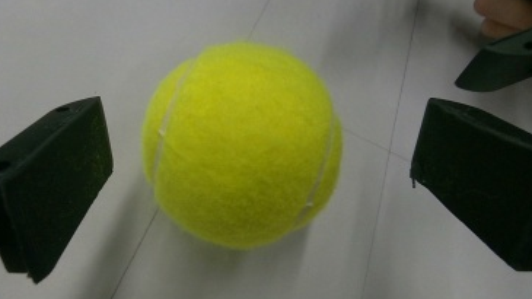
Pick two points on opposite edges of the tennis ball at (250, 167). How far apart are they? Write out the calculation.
Real size ≈ 5.8 cm
Edges: (203, 52), (279, 237)
Size in pixels = sqrt((279 - 203)^2 + (237 - 52)^2) = 200 px
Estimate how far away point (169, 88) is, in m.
0.092
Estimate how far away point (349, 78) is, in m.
0.180
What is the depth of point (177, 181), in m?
0.084
